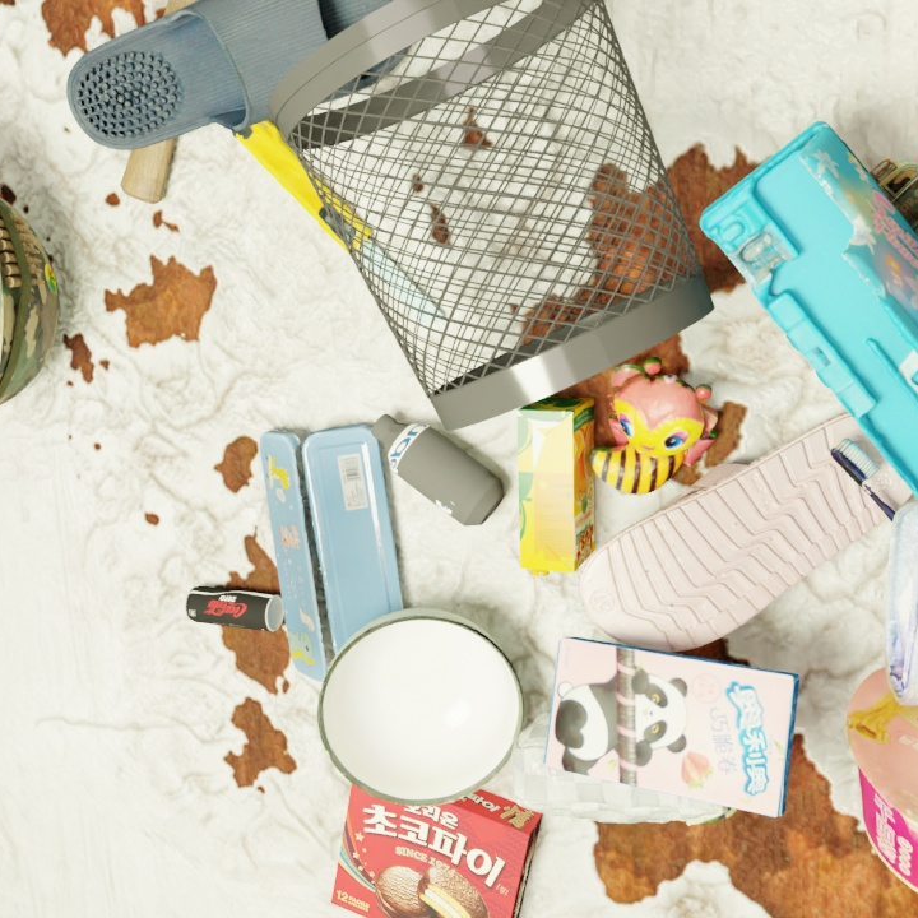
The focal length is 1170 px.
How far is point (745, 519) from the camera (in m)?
0.763
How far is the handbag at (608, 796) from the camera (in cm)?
83.4
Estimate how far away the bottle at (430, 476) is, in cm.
88.0
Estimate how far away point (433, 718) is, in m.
0.860
